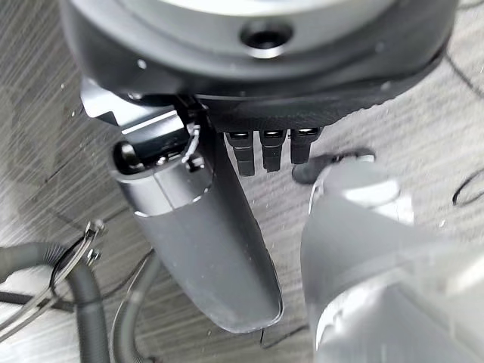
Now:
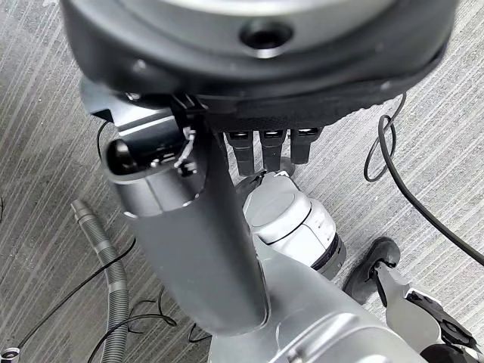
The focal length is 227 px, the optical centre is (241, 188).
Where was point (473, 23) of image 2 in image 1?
out of view
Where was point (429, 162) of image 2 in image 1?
out of view
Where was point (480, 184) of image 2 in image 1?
out of view
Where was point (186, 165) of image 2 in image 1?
moved
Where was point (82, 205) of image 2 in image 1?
hidden
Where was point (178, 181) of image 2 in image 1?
moved
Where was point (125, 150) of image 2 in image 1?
on the gripper
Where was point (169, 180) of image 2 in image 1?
moved
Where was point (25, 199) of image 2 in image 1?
hidden
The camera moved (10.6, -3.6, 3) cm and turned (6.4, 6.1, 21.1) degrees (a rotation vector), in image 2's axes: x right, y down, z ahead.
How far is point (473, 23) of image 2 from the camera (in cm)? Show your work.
In image 1: out of view, so can't triangulate
Estimated depth ≈ 47.5 cm
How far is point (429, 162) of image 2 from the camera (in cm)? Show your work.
In image 1: out of view, so can't triangulate
Estimated depth ≈ 53.6 cm
